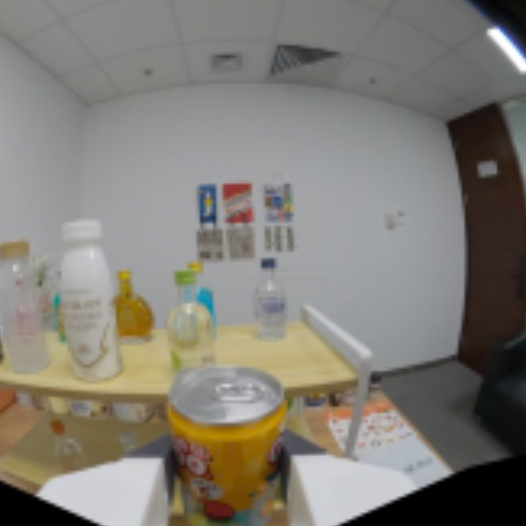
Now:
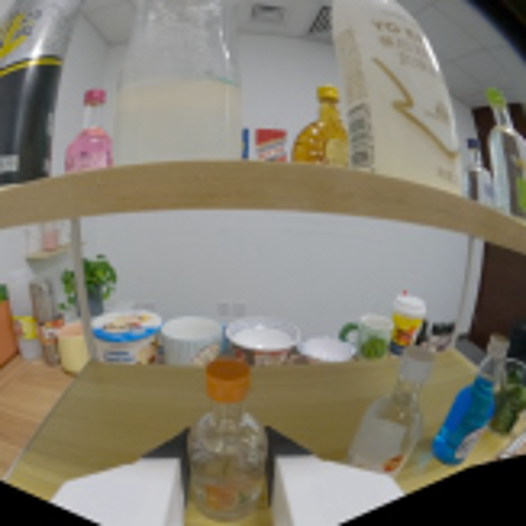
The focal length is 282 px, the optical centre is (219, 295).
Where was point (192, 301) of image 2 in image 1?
hidden
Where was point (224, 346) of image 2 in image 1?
[153, 400]
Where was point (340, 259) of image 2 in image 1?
[311, 301]
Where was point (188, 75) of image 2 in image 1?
[19, 345]
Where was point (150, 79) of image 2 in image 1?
[11, 345]
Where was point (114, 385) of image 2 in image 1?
hidden
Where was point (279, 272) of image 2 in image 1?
[252, 318]
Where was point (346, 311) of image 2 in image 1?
hidden
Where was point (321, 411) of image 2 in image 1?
hidden
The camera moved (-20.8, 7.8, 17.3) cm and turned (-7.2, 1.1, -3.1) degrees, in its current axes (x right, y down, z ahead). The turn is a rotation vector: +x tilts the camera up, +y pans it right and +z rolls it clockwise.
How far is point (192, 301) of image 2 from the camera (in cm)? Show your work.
Same point in image 1: hidden, so can't triangulate
Estimated depth ≈ 197.9 cm
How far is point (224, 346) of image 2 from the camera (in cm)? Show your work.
Same point in image 1: (153, 400)
Lens distortion: too large to triangulate
Estimated depth ≈ 54.7 cm
